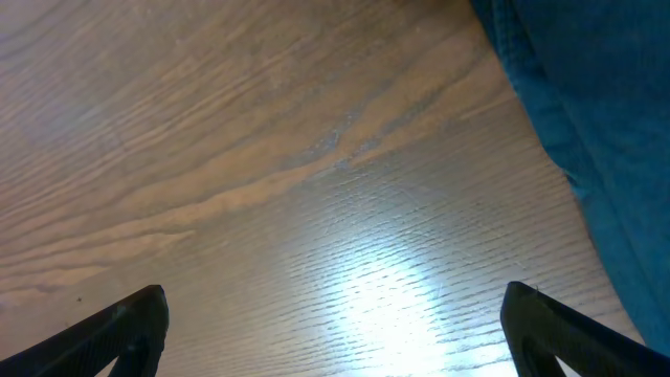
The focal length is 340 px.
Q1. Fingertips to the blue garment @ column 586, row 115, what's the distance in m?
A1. 0.176

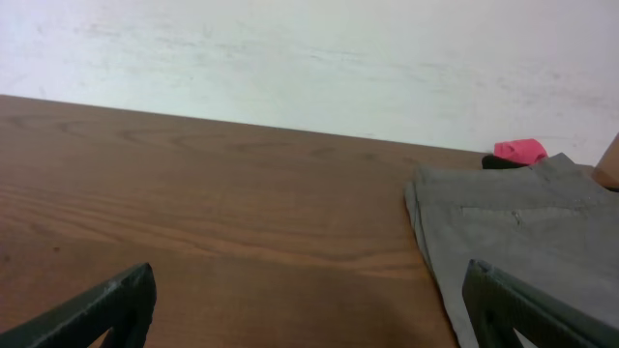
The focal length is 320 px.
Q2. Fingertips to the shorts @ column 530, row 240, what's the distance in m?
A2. 0.354

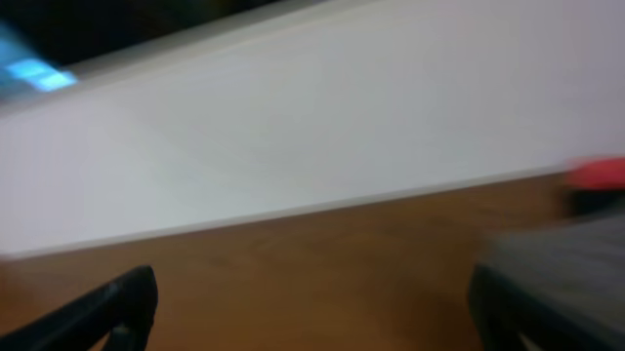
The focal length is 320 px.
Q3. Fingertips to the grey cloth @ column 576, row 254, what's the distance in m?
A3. 0.438

